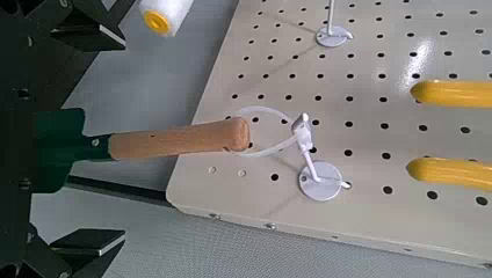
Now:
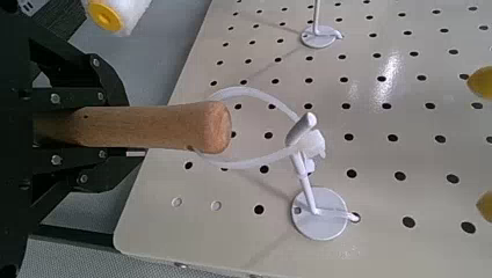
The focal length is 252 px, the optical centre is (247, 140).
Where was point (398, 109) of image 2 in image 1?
[392, 102]
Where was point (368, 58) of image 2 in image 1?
[373, 57]
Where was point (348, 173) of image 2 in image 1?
[345, 152]
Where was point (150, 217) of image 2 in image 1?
[192, 180]
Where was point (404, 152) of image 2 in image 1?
[392, 137]
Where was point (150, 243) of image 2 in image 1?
[193, 199]
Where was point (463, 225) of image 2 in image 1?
[429, 193]
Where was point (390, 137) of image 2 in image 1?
[382, 125]
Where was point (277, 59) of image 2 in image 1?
[295, 56]
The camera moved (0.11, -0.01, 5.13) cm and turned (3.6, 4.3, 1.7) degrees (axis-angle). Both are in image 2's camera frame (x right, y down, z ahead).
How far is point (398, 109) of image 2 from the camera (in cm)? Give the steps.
Match in image 1: (392, 102)
Lens distortion: small
Without the rotation = (392, 102) rotated by (-3.6, -4.3, -1.7) degrees = (366, 115)
Parallax in x = 366 - 398 = -32 px
Pixels from centre = 366 - 247 = 119 px
Depth = (focal length × move right - pixels from centre × move ahead) / parallax = (252 × 0.11 - 119 × 5.13) / (-32) = (27.72 - 610.47) / (-32) = -582.75 / (-32) = 18.2 cm
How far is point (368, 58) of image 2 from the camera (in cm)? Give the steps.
Match in image 1: (373, 57)
Lens distortion: small
Without the rotation = (373, 57) rotated by (-3.6, -4.3, -1.7) degrees = (346, 73)
Parallax in x = 346 - 368 = -22 px
Pixels from centre = 346 - 247 = 99 px
Depth = (focal length × move right - pixels from centre × move ahead) / parallax = (252 × 0.11 - 99 × 5.13) / (-22) = (27.72 - 507.87) / (-22) = -480.15 / (-22) = 21.8 cm
